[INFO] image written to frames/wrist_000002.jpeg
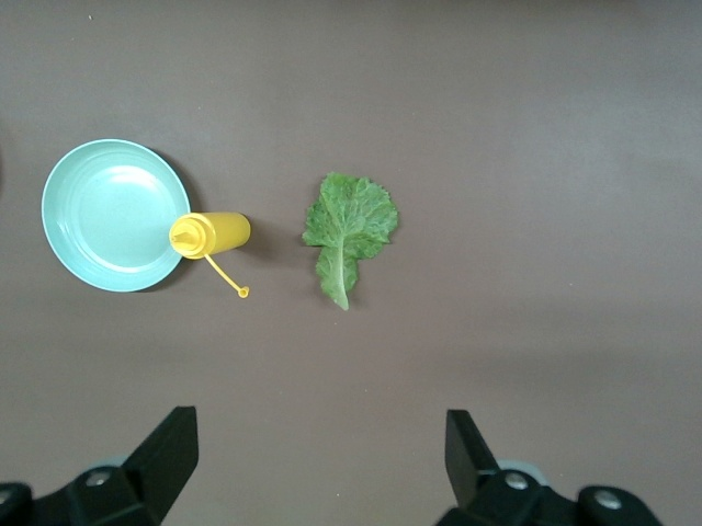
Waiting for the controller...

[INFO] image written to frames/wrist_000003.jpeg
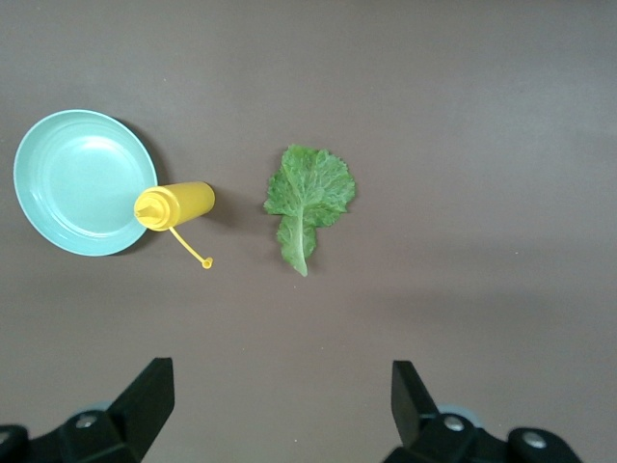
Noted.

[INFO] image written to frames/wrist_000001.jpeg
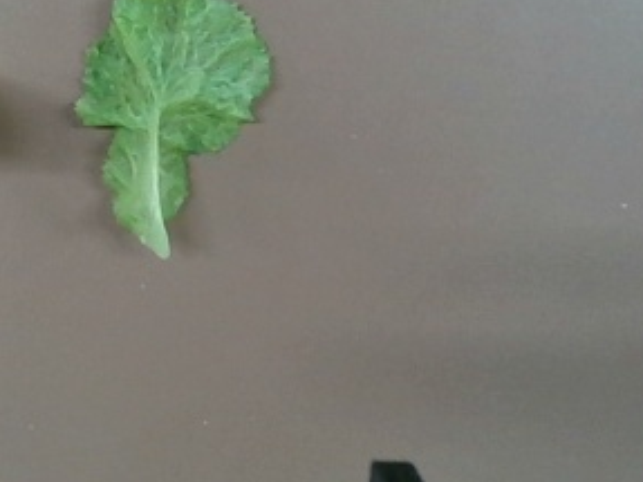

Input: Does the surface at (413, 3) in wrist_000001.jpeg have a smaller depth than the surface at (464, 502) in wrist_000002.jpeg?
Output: Nope
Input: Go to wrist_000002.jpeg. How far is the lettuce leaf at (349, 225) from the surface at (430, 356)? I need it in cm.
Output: 21.4 cm
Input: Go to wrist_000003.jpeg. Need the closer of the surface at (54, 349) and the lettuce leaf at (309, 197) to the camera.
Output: The lettuce leaf at (309, 197)
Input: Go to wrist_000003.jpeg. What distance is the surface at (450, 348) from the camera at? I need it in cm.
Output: 56.3 cm
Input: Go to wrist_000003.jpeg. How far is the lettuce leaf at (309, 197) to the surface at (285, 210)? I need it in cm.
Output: 3.7 cm
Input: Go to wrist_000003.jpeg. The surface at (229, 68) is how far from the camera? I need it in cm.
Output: 49.3 cm
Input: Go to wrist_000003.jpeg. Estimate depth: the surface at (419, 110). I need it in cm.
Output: 49.7 cm
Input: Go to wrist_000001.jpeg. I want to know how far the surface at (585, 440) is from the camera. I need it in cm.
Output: 64.4 cm
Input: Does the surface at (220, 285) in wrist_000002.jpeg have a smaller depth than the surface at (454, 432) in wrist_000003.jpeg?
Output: Nope
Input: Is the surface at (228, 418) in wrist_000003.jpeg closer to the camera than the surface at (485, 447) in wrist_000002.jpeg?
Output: Nope
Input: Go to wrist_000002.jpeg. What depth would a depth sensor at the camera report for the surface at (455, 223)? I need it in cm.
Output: 56.2 cm
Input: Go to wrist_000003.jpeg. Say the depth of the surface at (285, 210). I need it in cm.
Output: 50.6 cm
